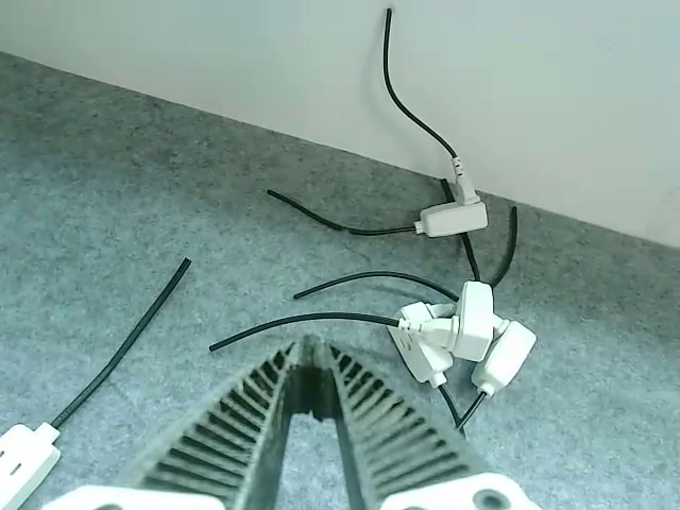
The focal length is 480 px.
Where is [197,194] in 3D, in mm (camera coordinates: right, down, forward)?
(-126, -49, 388)

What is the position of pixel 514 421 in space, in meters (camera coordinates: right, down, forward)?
(0.112, 0.115, 0.335)

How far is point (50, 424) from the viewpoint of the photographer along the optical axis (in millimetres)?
281

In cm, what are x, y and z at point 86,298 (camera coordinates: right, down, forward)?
(-18.1, 2.9, 32.7)

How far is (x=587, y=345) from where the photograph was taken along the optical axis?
376mm

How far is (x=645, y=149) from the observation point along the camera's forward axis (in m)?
0.368

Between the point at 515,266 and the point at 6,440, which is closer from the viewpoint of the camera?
the point at 6,440

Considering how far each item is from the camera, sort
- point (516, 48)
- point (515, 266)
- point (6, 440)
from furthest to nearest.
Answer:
point (515, 266)
point (516, 48)
point (6, 440)

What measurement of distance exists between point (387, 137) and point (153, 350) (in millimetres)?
253

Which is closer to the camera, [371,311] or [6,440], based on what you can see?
[6,440]

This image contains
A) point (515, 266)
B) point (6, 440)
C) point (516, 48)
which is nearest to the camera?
point (6, 440)

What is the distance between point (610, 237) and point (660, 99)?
5.57 inches

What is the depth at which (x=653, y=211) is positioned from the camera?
0.415 metres

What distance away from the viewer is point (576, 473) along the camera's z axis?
0.323m

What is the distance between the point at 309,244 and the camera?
0.382 m

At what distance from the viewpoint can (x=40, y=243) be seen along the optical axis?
34.1 centimetres

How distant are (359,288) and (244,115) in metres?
0.197

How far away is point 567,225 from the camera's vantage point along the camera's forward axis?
0.439m

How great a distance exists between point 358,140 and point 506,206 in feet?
0.483

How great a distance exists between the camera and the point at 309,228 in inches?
15.35

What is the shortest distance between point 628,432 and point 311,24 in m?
0.373

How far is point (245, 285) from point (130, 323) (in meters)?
0.080
